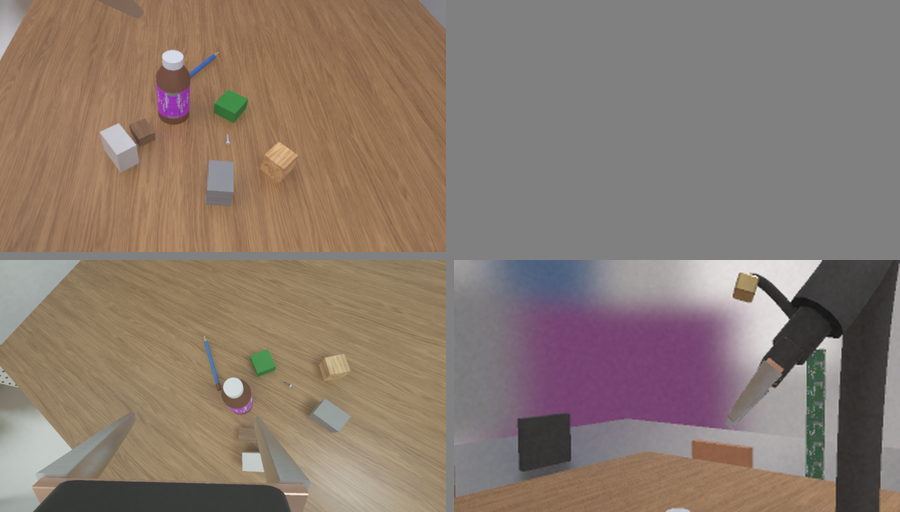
[request] Distance of the bottle seen at 237,396 from the lens in m?
[reply] 0.280
[request] Distance of the block seen at 252,461 from the lens in m?
[reply] 0.312
[request] Distance of the cube seen at 334,367 from the lens in m?
[reply] 0.339
[request] Distance of the pen seen at 212,364 from the lens in m?
[reply] 0.418
